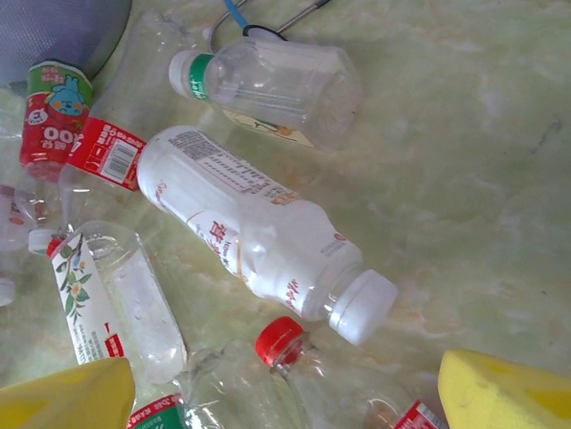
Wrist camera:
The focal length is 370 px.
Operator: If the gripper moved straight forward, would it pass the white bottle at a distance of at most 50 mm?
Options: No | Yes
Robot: Yes
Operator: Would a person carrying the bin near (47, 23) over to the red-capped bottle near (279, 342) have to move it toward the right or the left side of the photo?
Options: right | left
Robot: right
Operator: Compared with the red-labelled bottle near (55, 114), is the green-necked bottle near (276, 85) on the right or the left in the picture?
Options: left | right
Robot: right
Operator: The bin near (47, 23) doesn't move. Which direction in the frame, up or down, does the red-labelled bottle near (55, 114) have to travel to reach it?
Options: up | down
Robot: up
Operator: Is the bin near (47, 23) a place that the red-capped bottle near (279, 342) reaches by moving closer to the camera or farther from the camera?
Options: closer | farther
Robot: farther
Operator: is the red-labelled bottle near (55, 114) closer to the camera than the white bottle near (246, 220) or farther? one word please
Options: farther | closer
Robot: farther
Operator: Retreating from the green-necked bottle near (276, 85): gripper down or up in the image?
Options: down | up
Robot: down
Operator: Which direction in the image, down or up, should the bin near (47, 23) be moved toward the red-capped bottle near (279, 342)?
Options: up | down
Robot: down
